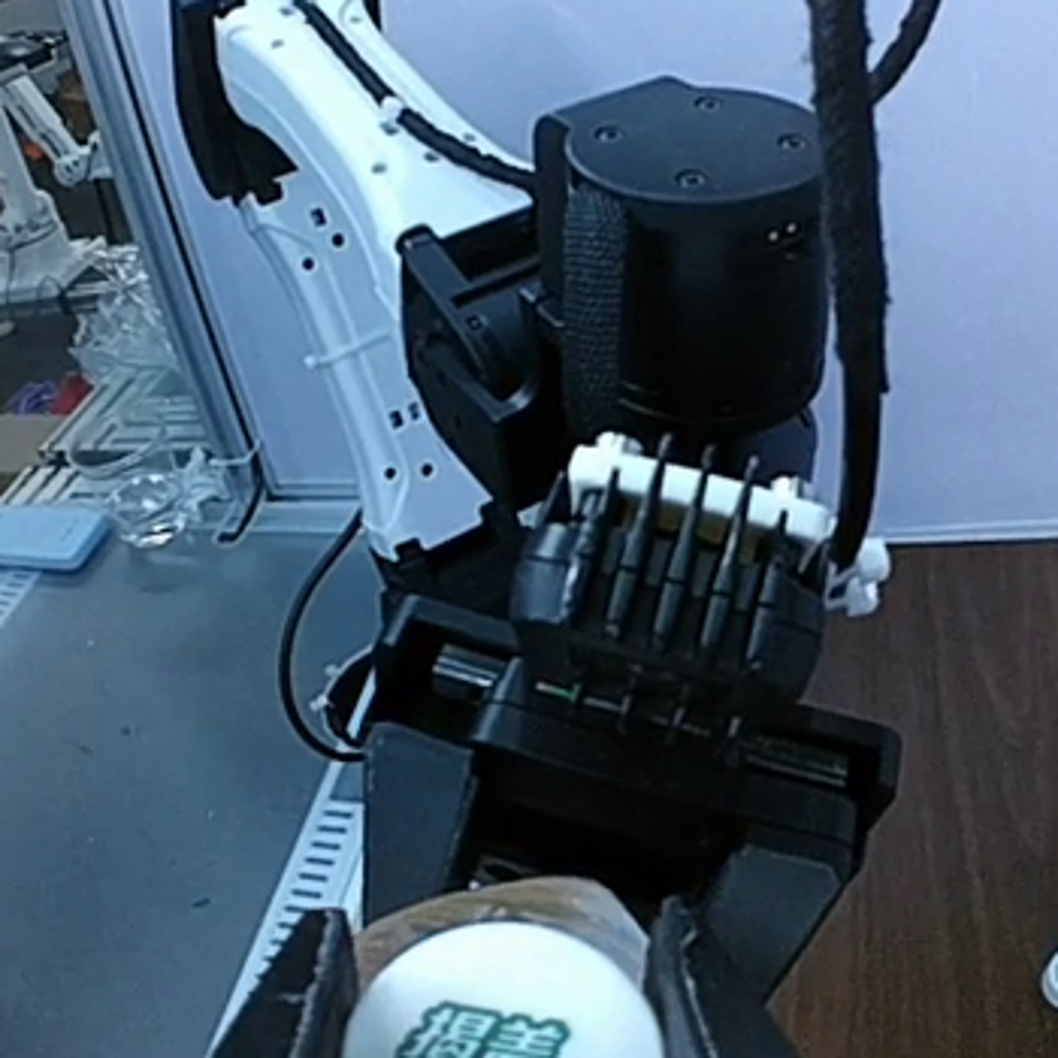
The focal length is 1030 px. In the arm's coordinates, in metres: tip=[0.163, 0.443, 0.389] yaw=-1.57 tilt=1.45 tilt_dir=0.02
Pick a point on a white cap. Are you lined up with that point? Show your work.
White cap: pixel (500, 1035)
Where the gripper would land if lowered vertically: (499, 966)
Offset right in the image: about 0.001 m
Offset up in the image: about -0.012 m
Image right, in the arm's axes = (cos(yaw), sin(yaw)) = (cos(-1.57), sin(-1.57)) = (0.001, -1.000)
Image up, in the arm's axes = (-sin(yaw), cos(yaw)) = (1.000, 0.001)
Move = offset right * image right + offset up * image up = 0.001 * (0.001, -1.000) + (-0.012) * (1.000, 0.001) = (-0.012, -0.001) m
Target = tip + move = (0.163, 0.443) + (-0.012, -0.001) = (0.151, 0.442) m
Distance to move = sqrt((-0.012)^2 + (-0.001)^2) = 0.012 m
Lined up (within 0.02 m)? 0.012 < 0.02, so yes
